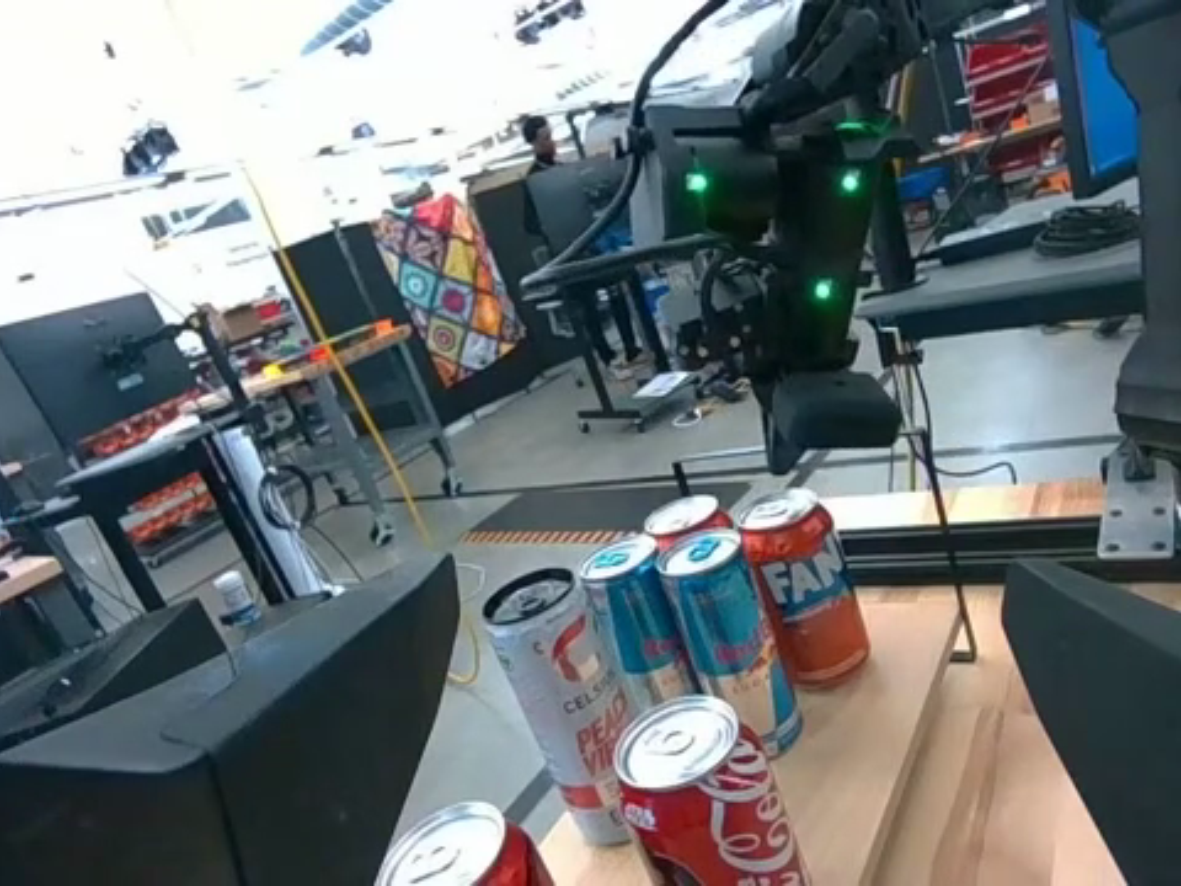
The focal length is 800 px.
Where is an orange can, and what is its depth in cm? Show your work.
Location: (788, 527)
Edge pixels: (774, 495), (836, 680)
Size in the image = √((836 - 774)² + (680 - 495)²) = 195 px
Physical size ≈ 12.8 cm
Depth = focal length · physical size / size in the image = 800 · 12.8 / 195 = 52.5 cm
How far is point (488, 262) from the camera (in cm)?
614.3
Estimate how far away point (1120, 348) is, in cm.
341.9
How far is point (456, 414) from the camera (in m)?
5.991
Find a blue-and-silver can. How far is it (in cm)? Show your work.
Location: (707, 574)
Edge pixels: (692, 535), (769, 753)
Size in the image = √((769 - 692)² + (753 - 535)²) = 231 px
Physical size ≈ 13.9 cm
Depth = focal length · physical size / size in the image = 800 · 13.9 / 231 = 48.1 cm
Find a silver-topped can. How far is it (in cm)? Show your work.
Location: (552, 650)
Edge pixels: (531, 727), (623, 686)
Size in the image = √((623 - 531)² + (727 - 686)²) = 101 px
Physical size ≈ 5.4 cm
Depth = focal length · physical size / size in the image = 800 · 5.4 / 101 = 42.8 cm
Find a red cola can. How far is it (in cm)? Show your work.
Location: (699, 791)
Edge pixels: (632, 829), (774, 780)
Size in the image = √((774 - 632)² + (829 - 780)²) = 150 px
Physical size ≈ 6.0 cm
Depth = focal length · physical size / size in the image = 800 · 6.0 / 150 = 32.0 cm
